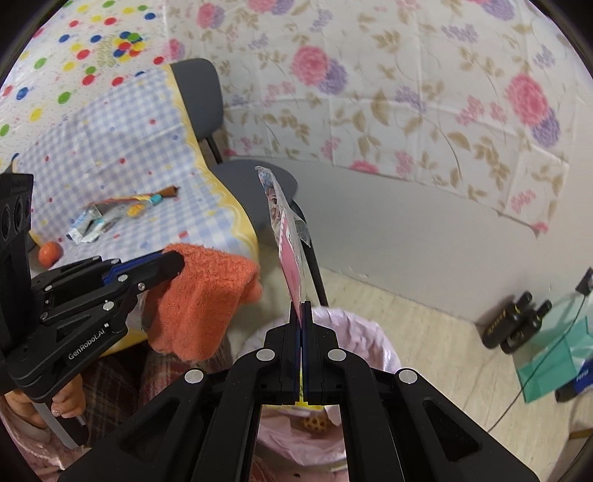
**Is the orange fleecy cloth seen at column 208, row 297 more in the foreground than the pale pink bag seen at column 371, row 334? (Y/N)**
Y.

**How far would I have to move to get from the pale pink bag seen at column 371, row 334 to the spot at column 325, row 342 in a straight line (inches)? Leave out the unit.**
12.4

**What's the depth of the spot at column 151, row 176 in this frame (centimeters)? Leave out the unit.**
49.2

